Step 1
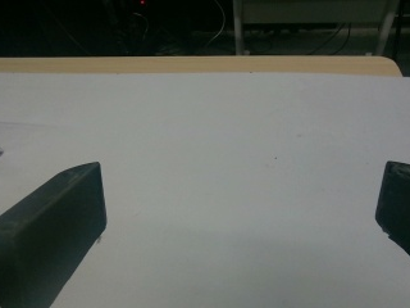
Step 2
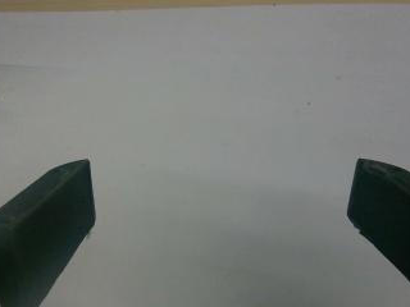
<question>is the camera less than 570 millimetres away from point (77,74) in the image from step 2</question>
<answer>yes</answer>
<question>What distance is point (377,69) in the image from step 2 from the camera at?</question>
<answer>227 millimetres</answer>
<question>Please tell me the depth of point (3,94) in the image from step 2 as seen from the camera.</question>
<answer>278 millimetres</answer>
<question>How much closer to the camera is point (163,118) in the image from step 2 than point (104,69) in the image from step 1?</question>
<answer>258 millimetres</answer>
